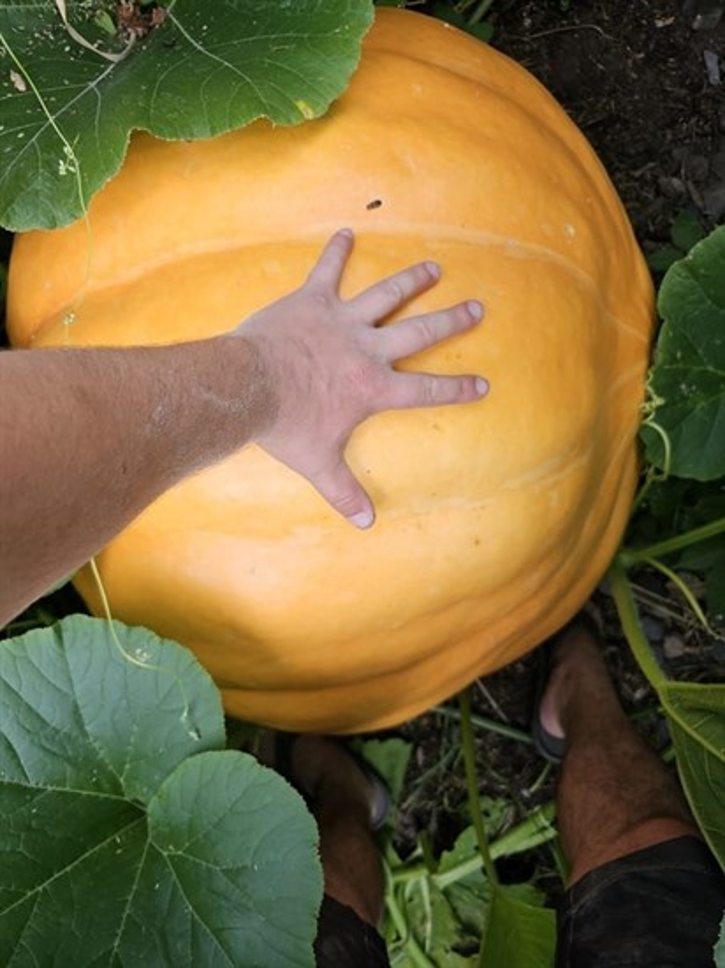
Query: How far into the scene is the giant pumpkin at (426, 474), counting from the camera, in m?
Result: Around 1.652 m.
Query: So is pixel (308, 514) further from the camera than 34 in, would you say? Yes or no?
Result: yes
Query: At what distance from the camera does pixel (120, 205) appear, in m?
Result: Somewhere near 1.698 m.
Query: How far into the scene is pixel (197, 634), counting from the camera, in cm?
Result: I'd say 173.4 cm.
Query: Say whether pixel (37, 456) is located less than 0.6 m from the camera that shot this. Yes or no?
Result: no
